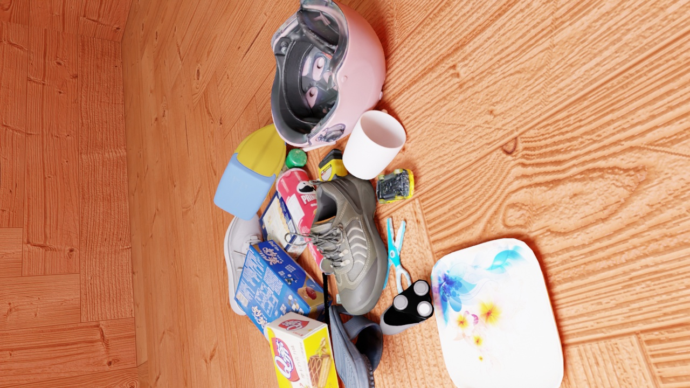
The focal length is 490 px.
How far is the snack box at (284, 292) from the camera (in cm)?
102.6
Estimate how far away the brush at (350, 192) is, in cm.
93.7
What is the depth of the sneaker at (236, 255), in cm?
119.3
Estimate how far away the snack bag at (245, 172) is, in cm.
108.9
